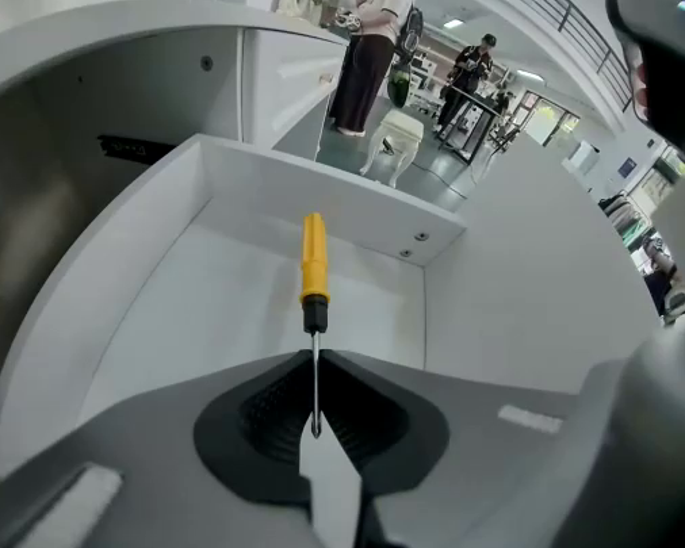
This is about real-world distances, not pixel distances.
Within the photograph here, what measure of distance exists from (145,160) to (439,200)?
5.981 feet

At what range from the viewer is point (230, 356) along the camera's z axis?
152 millimetres

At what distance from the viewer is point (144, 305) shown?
136 millimetres

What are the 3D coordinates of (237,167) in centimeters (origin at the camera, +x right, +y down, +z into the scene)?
(-10.6, -11.0, 17.5)

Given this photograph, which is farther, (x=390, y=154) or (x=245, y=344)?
(x=390, y=154)

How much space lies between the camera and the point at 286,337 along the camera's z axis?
174 mm

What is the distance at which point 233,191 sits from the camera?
7.86 inches

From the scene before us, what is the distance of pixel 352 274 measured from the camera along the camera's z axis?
8.68 inches

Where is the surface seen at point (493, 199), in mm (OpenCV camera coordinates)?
(142, -65, 164)

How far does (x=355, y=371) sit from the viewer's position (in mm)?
83

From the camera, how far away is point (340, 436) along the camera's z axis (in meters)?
0.094

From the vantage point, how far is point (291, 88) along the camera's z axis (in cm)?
22.0

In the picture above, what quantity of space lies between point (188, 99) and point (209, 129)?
4.0 centimetres

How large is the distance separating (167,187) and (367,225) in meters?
0.204

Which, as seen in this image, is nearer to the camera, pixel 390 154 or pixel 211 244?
pixel 211 244

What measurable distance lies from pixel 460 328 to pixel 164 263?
295mm

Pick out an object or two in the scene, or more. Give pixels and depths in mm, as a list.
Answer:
- open drawer [167, 321]: 141 mm
